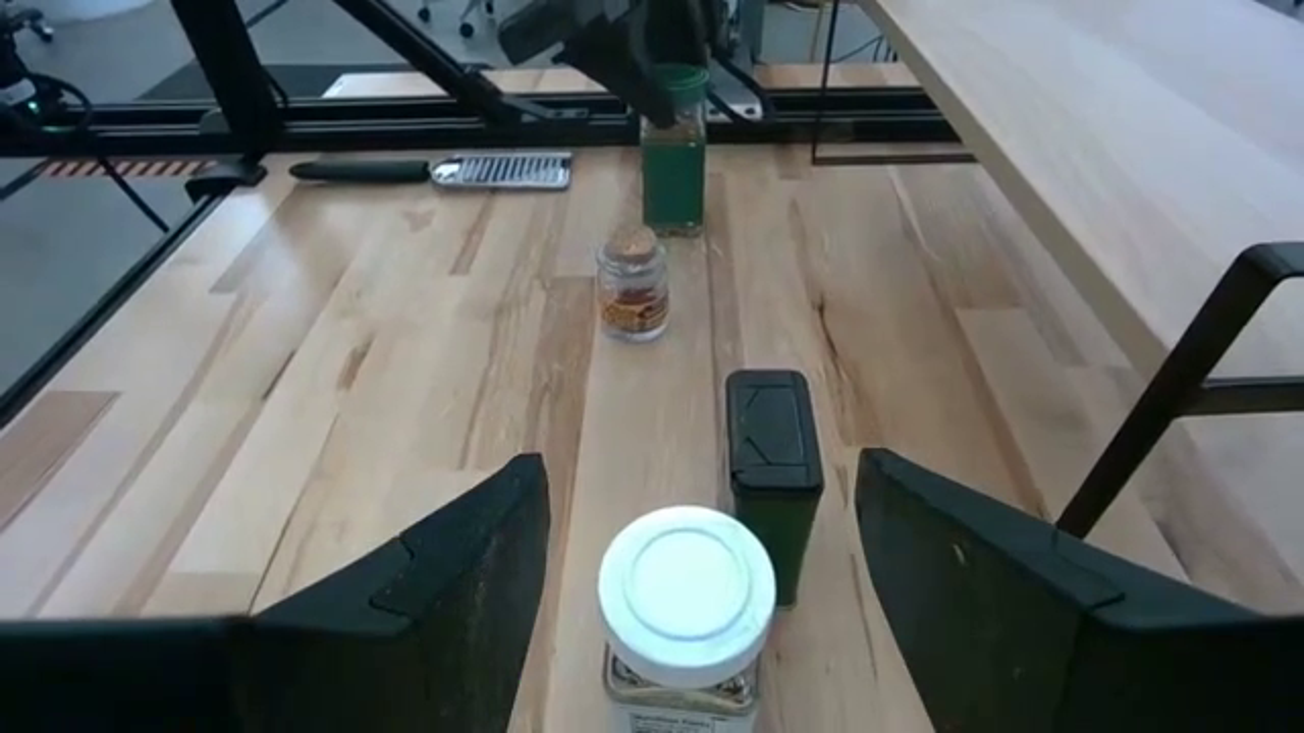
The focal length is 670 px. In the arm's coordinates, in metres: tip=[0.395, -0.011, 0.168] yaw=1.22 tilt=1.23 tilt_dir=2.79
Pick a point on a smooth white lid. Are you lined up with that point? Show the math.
Smooth white lid: at (685, 577)
Spot straight below the gripper: (697, 663)
Offset right in the image: about -0.001 m
Offset up in the image: about 0.021 m
Image right, in the arm's axes = (cos(yaw), sin(yaw)) = (cos(1.22), sin(1.22)) = (0.344, 0.939)
Image up, in the arm's axes = (-sin(yaw), cos(yaw)) = (-0.939, 0.344)
Move = offset right * image right + offset up * image up = -0.001 * (0.344, 0.939) + 0.021 * (-0.939, 0.344) = (-0.020, 0.006) m
Target = tip + move = (0.395, -0.011) + (-0.020, 0.006) = (0.375, -0.005) m
Distance to move = sqrt((-0.020)^2 + 0.006^2) = 0.021 m
Lined up (within 0.02 m)? 0.021 >= 0.02, so no
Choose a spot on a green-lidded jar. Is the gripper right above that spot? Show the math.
Green-lidded jar: at (673, 143)
Spot straight below the gripper: (697, 663)
Offset right in the image: about 0.005 m (measured parallel to the ground, though from here the point appears left of the landing spot)
Offset up in the image: about 0.348 m
Image right, in the arm's axes = (cos(yaw), sin(yaw)) = (cos(1.22), sin(1.22)) = (0.344, 0.939)
Image up, in the arm's axes = (-sin(yaw), cos(yaw)) = (-0.939, 0.344)
Move = offset right * image right + offset up * image up = 0.005 * (0.344, 0.939) + 0.348 * (-0.939, 0.344) = (-0.325, 0.124) m
Target = tip + move = (0.395, -0.011) + (-0.325, 0.124) = (0.070, 0.113) m
Distance to move = sqrt((-0.325)^2 + 0.124^2) = 0.348 m
Lined up (within 0.02 m)? 0.348 >= 0.02, so no
